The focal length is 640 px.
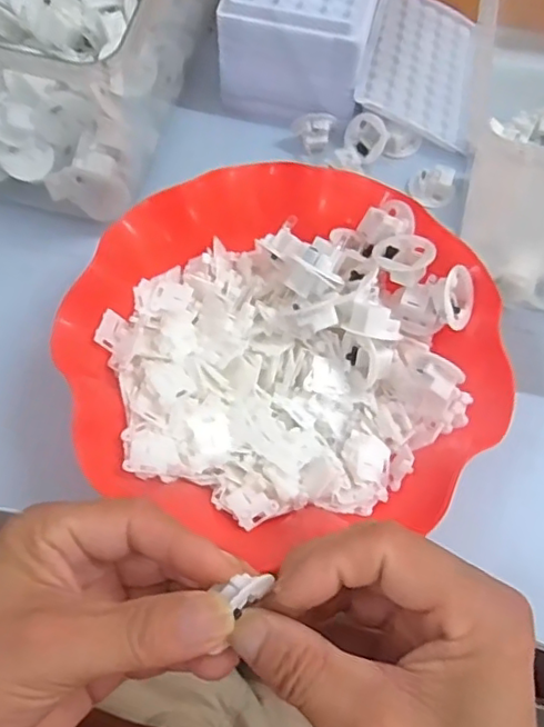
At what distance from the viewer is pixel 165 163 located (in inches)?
19.01

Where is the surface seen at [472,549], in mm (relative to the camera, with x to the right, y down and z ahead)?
(114, 106, 359)

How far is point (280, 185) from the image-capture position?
1.260 feet

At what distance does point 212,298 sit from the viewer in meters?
0.365

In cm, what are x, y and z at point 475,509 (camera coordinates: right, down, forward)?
(11.8, 8.5, 36.7)

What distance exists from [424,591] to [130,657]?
9.5cm

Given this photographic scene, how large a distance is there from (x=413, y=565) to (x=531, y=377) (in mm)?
235

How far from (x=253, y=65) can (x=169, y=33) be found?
0.196 ft

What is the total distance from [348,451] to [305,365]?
0.185ft

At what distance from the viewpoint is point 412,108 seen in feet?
1.543

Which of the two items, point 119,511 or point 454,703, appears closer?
point 454,703

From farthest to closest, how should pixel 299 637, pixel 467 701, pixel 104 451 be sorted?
pixel 104 451 > pixel 299 637 > pixel 467 701

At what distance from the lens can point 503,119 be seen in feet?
1.520

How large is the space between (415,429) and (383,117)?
0.240 metres

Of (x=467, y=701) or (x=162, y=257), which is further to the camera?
(x=162, y=257)

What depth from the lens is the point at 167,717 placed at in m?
0.405

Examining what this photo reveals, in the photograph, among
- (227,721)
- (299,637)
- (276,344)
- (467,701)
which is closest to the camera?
(467,701)

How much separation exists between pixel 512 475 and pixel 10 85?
372 mm

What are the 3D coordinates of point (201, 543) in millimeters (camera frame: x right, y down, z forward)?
(-24, 61, 216)

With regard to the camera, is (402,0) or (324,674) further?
(402,0)

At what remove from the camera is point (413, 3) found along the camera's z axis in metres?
0.506

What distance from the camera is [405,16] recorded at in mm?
499

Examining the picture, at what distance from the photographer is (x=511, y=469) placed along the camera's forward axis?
1.228 ft
